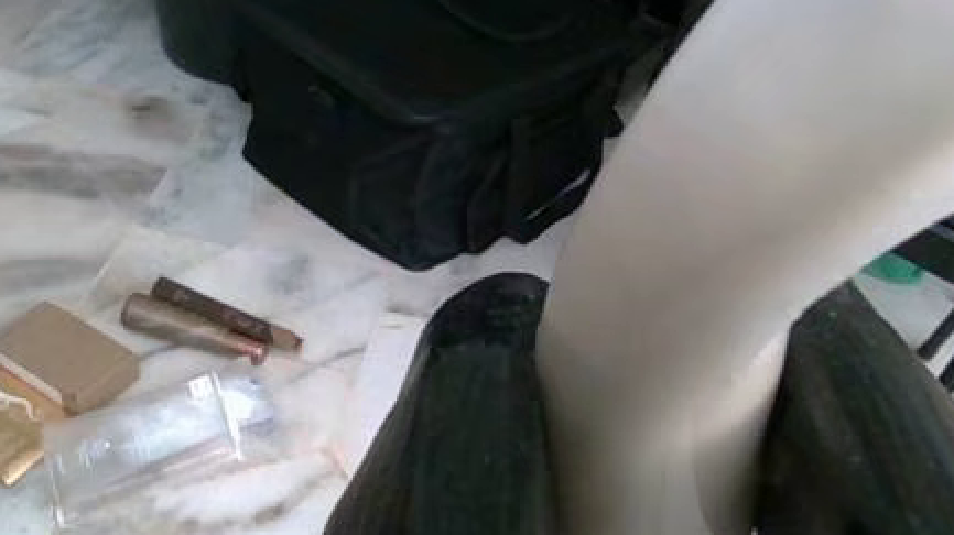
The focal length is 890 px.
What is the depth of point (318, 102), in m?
1.024
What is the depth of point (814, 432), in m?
0.066
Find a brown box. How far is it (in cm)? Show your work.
Pixel: (71, 362)
Edges: (13, 323), (117, 393)
Size in the image = √((117 - 13)² + (393 - 323)²) = 125 px
Real size ≈ 12.7 cm
Distance = focal length × real size / size in the image = 890 × 12.7 / 125 = 90.4 cm
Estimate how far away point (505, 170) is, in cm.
106.0
